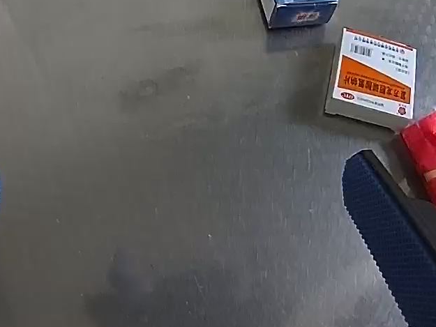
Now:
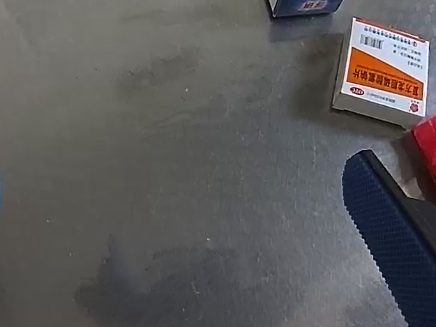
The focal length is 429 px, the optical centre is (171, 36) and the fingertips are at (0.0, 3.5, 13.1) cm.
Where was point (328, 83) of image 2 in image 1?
[322, 90]
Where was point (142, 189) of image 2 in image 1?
[145, 191]
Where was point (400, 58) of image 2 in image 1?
[388, 65]
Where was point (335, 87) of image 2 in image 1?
[327, 93]
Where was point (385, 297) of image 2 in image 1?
[382, 295]
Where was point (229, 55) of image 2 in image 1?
[227, 65]
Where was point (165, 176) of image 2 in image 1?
[167, 179]
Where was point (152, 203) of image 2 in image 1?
[155, 205]
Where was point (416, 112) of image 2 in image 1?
[404, 115]
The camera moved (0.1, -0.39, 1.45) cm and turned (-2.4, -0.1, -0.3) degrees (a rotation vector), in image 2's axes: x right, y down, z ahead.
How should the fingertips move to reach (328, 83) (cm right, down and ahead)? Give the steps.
In image 1: (322, 90)
Lens distortion: small
Without the rotation = (322, 90) rotated by (2.4, 0.1, 0.3) degrees = (322, 73)
Shift in y = 73 - 83 = -10 px
Pixels from centre = 73 - 36 = 37 px
Depth = (focal length * move down - pixels from centre * move ahead) / shift = (429 * (-0.39) - 37 * 1.45) / (-10) = (-167.31 - 53.65) / (-10) = -220.96 / (-10) = 22.1 cm
Right of the camera ~ 8.5 cm
Down from the camera ~ 2.6 cm
From the fingertips = (right, down, depth) - fingertips = (8.5, 2.6, 22.1) - (0.0, 3.5, 13.1) = (8.5, -0.9, 9.0) cm
Would closing now pinch that exact spot? no
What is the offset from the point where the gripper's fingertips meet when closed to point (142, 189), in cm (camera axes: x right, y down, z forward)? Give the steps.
In image 1: (145, 191)
Lens distortion: small
Without the rotation = (145, 191) rotated by (2.4, 0.1, 0.3) degrees = (145, 171)
Shift in y = 171 - 189 = -18 px
Pixels from centre = 171 - 36 = 135 px
Depth = (focal length * move down - pixels from centre * move ahead) / shift = (429 * (-0.39) - 135 * 1.45) / (-18) = (-167.31 - 195.75) / (-18) = -363.06 / (-18) = 20.2 cm
Right of the camera ~ -1.4 cm
Down from the camera ~ 7.6 cm
From the fingertips = (right, down, depth) - fingertips = (-1.4, 7.6, 20.2) - (0.0, 3.5, 13.1) = (-1.4, 4.1, 7.1) cm
Would closing now pinch that exact spot? no
